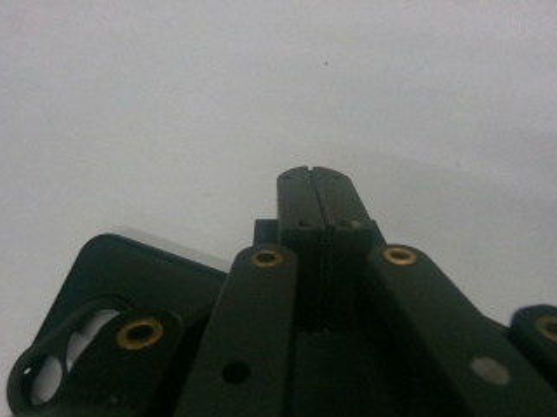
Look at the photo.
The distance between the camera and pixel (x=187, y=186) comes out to 17.5 cm.
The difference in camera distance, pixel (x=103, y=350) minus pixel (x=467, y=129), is -9.2 cm.
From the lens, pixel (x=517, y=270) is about 12.5 cm away.
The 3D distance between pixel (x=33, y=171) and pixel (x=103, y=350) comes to 18.8 cm.
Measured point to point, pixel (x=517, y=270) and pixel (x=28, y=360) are 18.4 cm apart.
